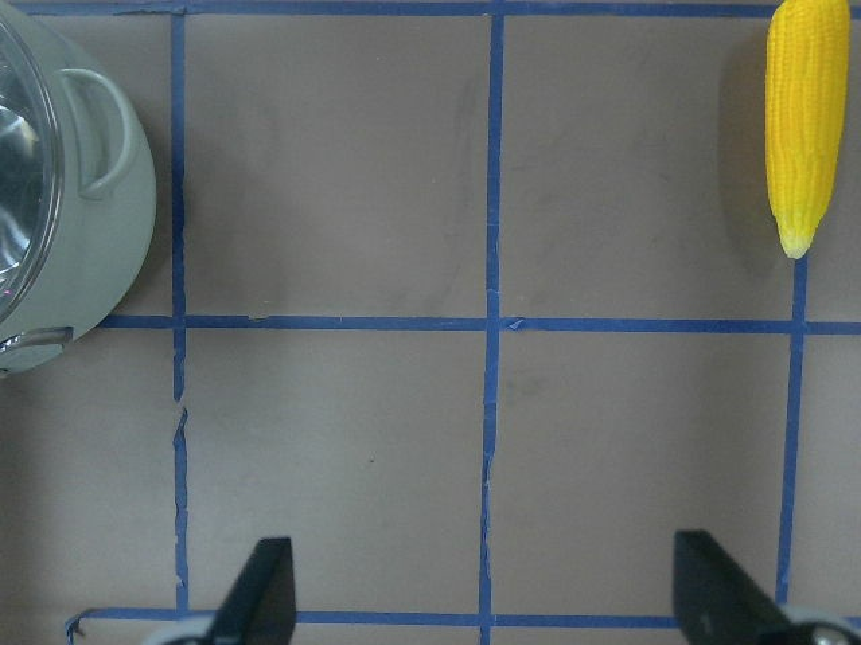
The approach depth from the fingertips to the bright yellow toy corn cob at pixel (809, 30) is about 29.1 centimeters.
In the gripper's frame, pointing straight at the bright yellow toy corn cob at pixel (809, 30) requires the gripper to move up.
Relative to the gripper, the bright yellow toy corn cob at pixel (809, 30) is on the right.
